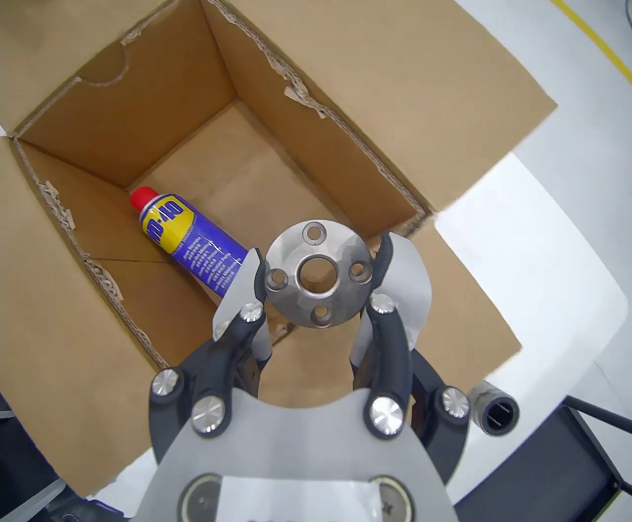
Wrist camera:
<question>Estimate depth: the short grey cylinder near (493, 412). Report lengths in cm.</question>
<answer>~26.3 centimetres</answer>
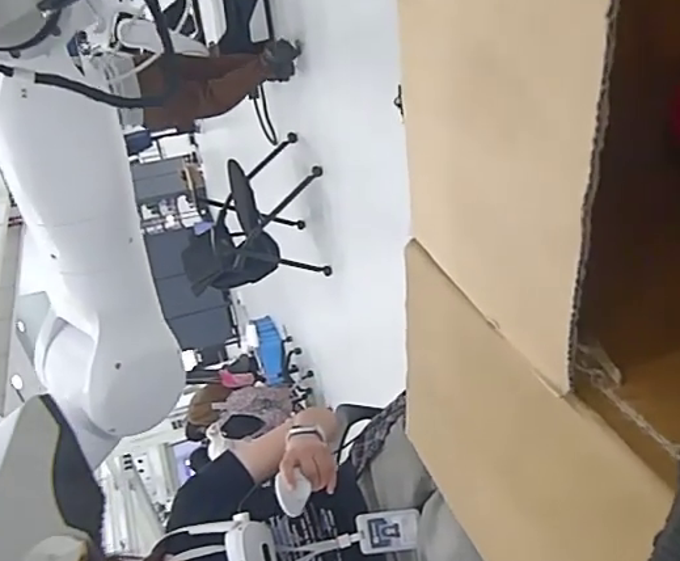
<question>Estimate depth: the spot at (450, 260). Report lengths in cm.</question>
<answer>~22.9 centimetres</answer>
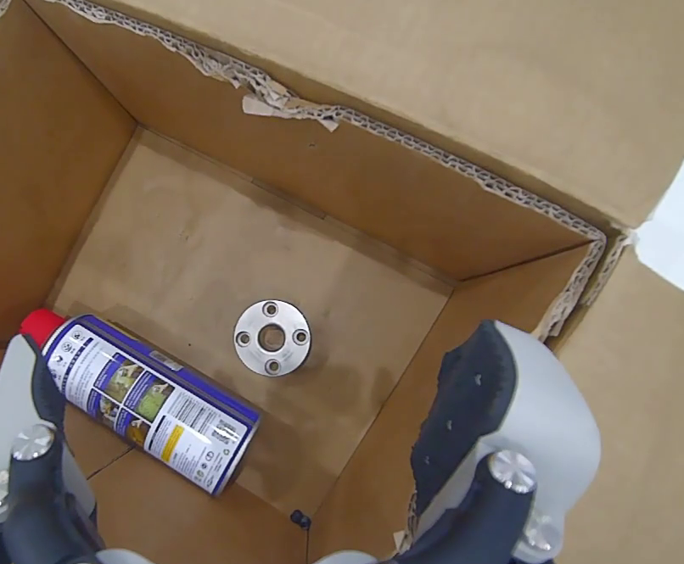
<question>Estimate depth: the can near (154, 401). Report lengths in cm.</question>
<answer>~24.1 centimetres</answer>
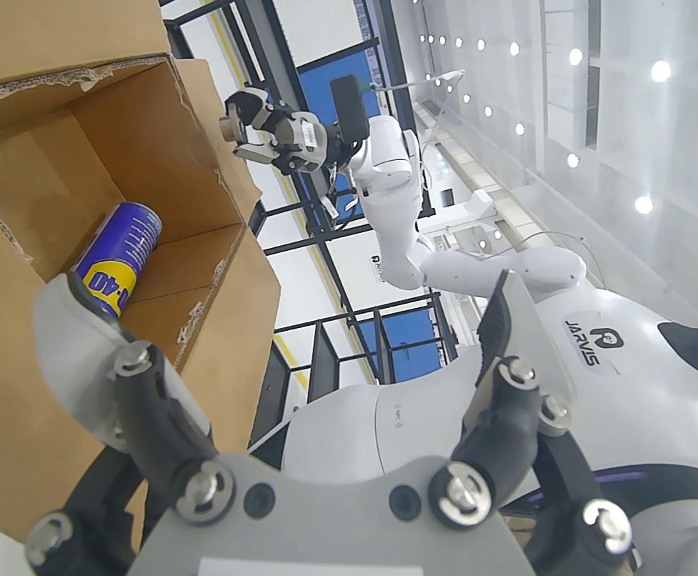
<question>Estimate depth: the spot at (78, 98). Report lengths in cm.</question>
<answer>~37.7 centimetres</answer>
